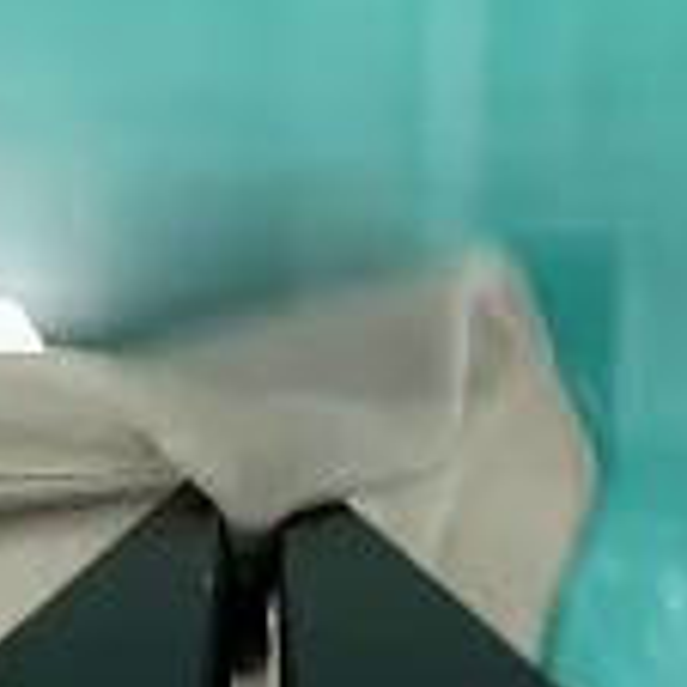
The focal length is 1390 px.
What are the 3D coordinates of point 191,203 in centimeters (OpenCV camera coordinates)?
(-3.3, -3.1, 30.4)

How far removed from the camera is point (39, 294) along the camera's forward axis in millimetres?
305

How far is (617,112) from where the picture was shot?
29.9 centimetres

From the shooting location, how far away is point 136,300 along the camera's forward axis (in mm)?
304

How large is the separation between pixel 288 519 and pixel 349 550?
0.034ft

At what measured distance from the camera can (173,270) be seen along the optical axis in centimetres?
30.3

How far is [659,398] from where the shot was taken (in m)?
0.30

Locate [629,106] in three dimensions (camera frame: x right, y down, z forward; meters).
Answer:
(0.059, -0.050, 0.299)

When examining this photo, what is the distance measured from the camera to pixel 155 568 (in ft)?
0.44

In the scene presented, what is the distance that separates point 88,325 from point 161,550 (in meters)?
0.17

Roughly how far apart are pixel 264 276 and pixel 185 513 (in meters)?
0.16

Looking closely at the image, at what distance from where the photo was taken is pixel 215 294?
30.3 centimetres

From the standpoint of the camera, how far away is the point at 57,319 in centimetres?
30.4

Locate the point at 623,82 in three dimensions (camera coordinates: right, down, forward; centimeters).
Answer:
(5.8, -5.5, 29.9)

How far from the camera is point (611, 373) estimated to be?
300mm
